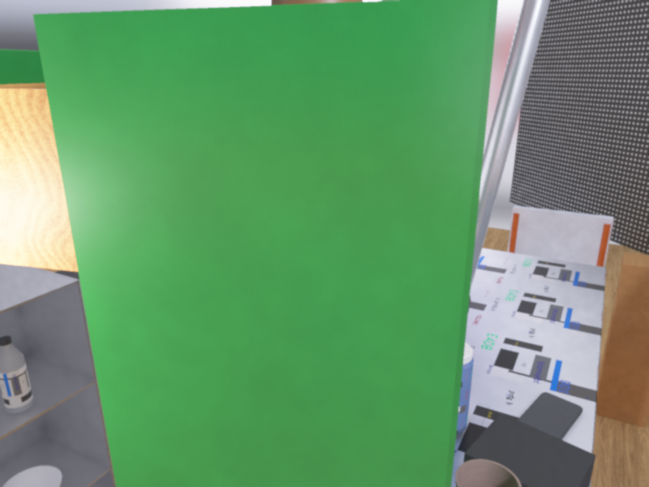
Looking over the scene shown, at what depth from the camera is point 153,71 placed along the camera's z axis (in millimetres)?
258

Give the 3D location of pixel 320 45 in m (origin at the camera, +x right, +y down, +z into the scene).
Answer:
(-0.002, -0.091, 0.233)

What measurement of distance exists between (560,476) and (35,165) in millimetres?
738

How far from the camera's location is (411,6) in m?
0.218

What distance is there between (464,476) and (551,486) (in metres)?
0.122

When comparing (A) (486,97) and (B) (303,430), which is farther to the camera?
(B) (303,430)

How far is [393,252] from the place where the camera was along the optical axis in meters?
0.256

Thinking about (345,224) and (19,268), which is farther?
(19,268)

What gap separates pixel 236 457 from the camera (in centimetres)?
32.8

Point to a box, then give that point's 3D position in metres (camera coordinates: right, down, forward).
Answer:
[533, 454], at (0.306, 0.309, 0.740)

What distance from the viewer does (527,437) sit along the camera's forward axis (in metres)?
0.774

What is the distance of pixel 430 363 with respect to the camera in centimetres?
27.0

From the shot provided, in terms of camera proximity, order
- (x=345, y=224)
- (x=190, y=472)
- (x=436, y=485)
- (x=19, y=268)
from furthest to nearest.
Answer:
(x=19, y=268) → (x=190, y=472) → (x=436, y=485) → (x=345, y=224)

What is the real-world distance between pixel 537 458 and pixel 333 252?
0.638m

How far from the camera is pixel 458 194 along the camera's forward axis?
238 millimetres

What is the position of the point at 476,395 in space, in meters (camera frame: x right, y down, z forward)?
(0.291, 0.291, 0.968)

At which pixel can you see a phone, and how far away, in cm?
(552, 415), 90.0 cm

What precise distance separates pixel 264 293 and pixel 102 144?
12.2 cm

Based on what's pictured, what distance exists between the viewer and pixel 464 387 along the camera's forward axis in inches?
32.70
